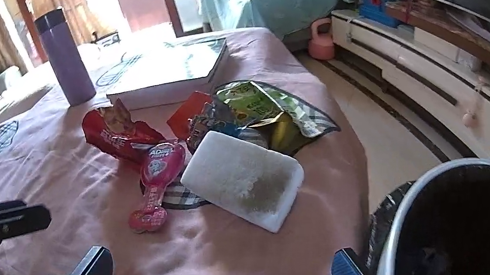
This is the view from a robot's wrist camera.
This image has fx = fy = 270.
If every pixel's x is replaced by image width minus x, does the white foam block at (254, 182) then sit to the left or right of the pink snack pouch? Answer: Left.
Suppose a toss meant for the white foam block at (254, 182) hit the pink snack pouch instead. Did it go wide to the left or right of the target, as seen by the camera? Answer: Left.
